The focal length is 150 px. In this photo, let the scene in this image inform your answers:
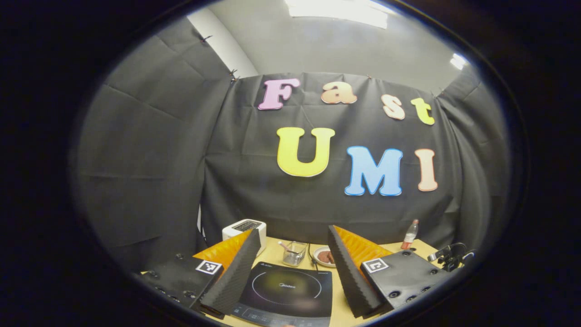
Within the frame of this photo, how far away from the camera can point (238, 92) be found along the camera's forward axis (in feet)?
3.94

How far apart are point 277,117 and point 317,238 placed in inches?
39.68

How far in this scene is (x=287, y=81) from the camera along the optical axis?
1.12 m

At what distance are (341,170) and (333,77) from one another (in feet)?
3.15

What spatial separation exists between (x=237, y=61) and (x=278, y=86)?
166.8 cm

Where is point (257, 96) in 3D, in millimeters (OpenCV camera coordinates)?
(-291, -702, 1135)

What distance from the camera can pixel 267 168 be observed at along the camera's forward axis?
3.154 ft

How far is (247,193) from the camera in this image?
0.95m

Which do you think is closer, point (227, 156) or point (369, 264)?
point (369, 264)

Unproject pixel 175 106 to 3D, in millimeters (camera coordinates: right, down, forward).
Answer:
(-741, -433, 642)

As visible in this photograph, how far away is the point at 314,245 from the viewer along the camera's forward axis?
0.79 m

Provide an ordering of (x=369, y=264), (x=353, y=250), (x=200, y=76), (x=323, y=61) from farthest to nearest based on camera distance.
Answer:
(x=323, y=61) > (x=200, y=76) > (x=353, y=250) > (x=369, y=264)

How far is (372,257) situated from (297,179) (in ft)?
2.78

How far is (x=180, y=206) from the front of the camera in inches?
28.35

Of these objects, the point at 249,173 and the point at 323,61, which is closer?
the point at 249,173

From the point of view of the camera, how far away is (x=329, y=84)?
1.03 m

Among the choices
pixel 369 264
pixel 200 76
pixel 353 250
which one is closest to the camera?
pixel 369 264

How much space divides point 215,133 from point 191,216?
761 millimetres

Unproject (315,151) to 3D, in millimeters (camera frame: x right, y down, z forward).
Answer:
(167, -104, 936)

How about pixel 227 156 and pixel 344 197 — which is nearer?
pixel 344 197

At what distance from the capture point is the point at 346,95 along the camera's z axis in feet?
3.19

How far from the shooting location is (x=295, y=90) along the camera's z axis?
42.57 inches

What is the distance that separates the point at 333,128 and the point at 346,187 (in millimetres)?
457
